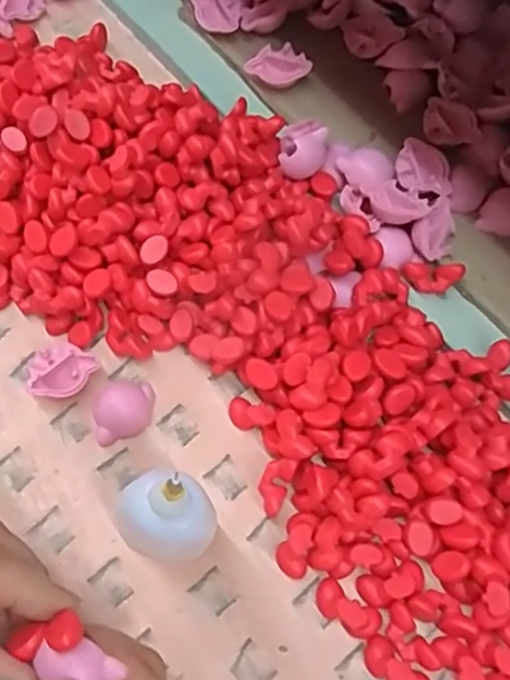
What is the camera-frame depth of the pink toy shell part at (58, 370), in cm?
35.2
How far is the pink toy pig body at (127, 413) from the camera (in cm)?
34.6
